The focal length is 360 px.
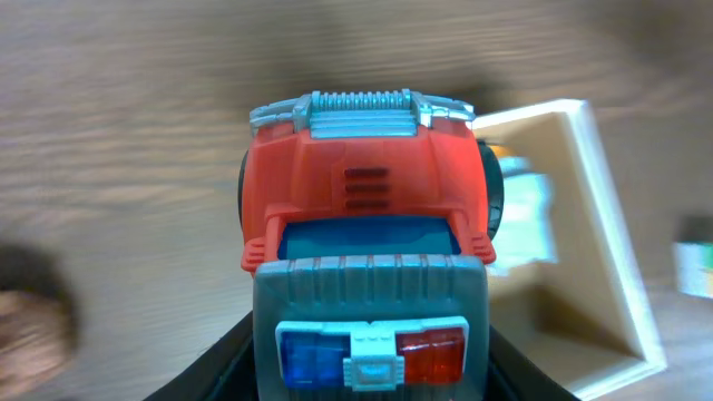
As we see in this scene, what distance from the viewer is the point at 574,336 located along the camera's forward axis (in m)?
0.301

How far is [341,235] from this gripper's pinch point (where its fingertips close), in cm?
3.6

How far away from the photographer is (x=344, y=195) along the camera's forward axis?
0.074 m

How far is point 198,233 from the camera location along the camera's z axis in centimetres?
29.3

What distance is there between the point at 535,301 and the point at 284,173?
12.83 inches

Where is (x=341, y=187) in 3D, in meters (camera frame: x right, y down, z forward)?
(-0.004, -0.003, 0.074)

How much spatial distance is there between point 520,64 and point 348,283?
0.365m

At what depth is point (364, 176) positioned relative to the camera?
0.075 metres

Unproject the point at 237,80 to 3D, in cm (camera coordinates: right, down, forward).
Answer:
(-10.3, -10.3, 30.8)

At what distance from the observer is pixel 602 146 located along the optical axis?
0.360 m

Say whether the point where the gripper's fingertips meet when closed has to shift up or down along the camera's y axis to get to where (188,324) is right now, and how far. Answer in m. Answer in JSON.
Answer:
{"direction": "down", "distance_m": 0.064}

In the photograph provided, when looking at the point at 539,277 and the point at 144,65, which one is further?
the point at 539,277

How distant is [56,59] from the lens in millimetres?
287

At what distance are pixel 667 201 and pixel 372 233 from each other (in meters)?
0.430

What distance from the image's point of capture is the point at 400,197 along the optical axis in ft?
0.242

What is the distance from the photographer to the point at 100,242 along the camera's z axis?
28.1cm

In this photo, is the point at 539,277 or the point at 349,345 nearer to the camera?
the point at 349,345

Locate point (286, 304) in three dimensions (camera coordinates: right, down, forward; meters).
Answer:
(-0.012, 0.018, 0.062)

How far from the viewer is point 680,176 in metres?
0.371

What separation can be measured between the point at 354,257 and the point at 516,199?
221 millimetres

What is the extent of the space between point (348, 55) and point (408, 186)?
0.931 feet

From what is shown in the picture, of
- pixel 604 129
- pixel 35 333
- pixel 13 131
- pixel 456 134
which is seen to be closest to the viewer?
pixel 456 134

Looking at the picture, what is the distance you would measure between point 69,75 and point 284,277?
0.335m

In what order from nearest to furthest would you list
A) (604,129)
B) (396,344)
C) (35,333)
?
(396,344), (35,333), (604,129)

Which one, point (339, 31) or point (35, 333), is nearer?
point (35, 333)

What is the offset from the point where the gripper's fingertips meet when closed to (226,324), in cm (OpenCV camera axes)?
(-10.5, 6.6, 19.5)

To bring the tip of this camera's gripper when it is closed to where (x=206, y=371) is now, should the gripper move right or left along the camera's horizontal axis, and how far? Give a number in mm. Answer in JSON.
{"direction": "left", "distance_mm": 26}
